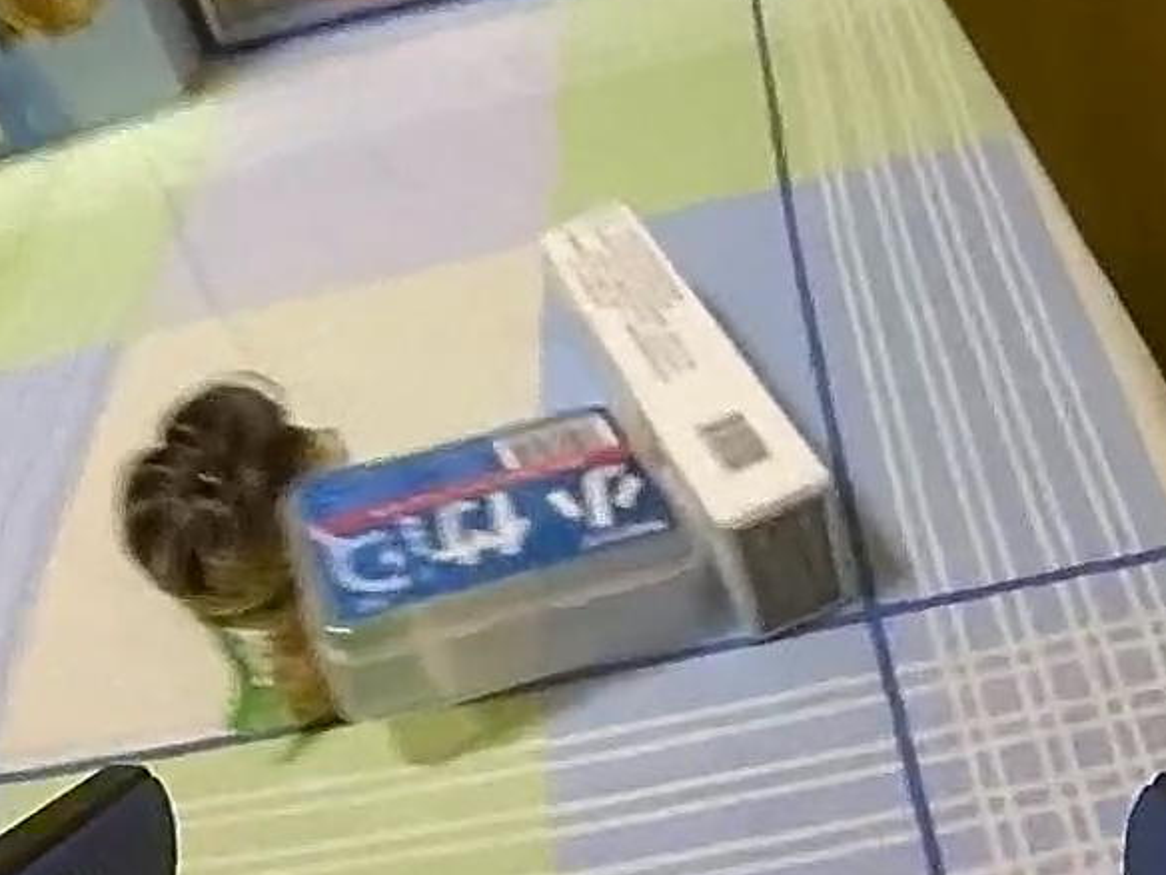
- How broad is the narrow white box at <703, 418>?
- 0.031 m
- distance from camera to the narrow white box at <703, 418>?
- 0.338 m
